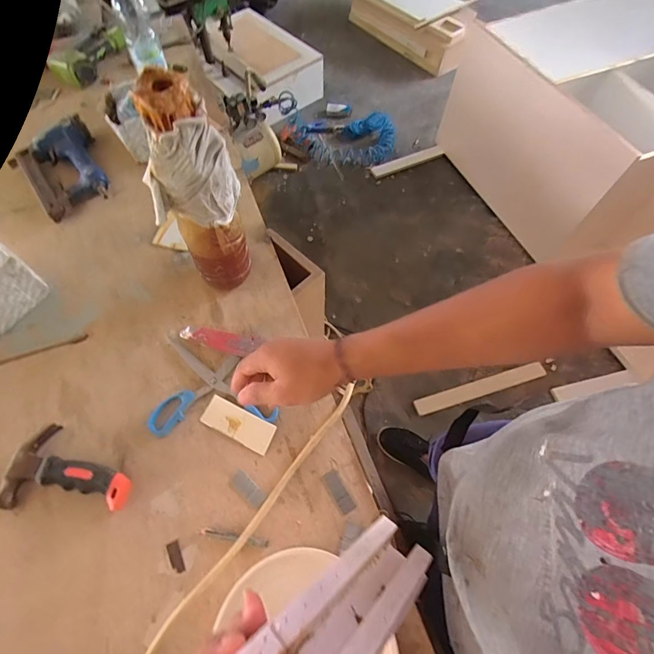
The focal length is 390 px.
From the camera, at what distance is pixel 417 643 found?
44.0cm

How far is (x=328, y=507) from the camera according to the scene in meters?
0.488

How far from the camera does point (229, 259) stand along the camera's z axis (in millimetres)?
551

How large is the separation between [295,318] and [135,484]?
0.310m

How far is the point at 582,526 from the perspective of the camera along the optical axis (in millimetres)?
273

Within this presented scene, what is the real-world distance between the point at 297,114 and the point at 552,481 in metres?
1.918

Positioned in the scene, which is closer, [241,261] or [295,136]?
[241,261]

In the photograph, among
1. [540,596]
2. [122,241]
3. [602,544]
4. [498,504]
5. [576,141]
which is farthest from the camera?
[576,141]

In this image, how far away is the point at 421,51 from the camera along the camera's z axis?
7.311 feet

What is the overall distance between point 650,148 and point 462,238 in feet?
2.179

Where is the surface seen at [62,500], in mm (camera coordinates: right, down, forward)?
(-334, 216, 483)

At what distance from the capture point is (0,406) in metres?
0.528

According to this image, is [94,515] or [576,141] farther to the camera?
[576,141]

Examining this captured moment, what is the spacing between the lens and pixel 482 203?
1822 mm

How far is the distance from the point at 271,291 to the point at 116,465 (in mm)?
321

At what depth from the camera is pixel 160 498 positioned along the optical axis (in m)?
0.489

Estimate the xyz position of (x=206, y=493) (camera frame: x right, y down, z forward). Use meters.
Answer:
(-0.152, 0.204, 0.490)

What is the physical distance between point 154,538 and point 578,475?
0.446 m

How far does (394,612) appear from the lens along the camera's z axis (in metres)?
0.297

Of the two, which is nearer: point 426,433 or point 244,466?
point 244,466

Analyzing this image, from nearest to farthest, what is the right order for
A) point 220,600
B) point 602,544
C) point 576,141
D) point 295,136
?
point 602,544 < point 220,600 < point 576,141 < point 295,136

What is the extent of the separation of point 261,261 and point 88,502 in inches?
16.35

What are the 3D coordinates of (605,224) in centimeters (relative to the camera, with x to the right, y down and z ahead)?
(104.2, -39.9, 154.1)
